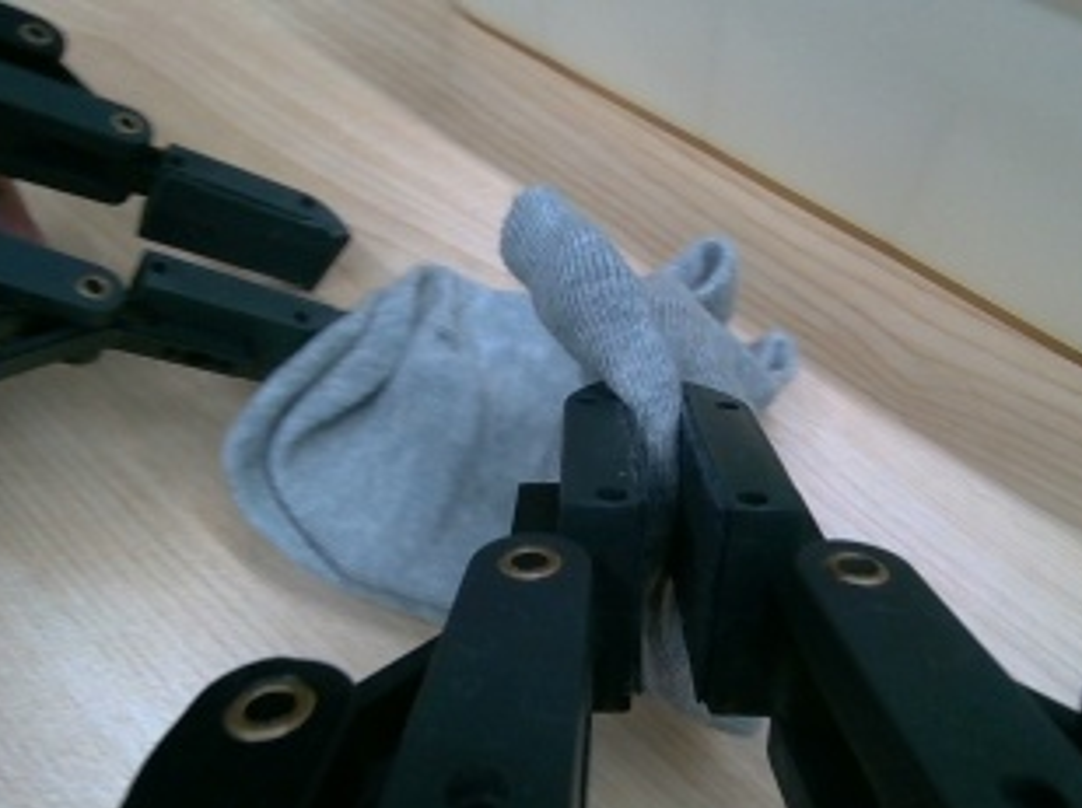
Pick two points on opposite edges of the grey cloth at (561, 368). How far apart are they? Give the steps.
True size: about 10.6 cm
Opposite edges: (291, 555), (729, 253)
Size in the image = sqrt((729 - 291)^2 + (555 - 253)^2) = 532 px
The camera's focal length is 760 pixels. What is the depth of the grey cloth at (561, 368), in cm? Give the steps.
Depth = focal length * true size / size in the image = 760 * 10.6 / 532 = 15.1 cm
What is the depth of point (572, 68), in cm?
21.8
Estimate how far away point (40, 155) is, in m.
0.149
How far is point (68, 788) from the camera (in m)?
0.133
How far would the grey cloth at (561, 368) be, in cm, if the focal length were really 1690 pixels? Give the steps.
Depth = focal length * true size / size in the image = 1690 * 10.6 / 532 = 33.7 cm
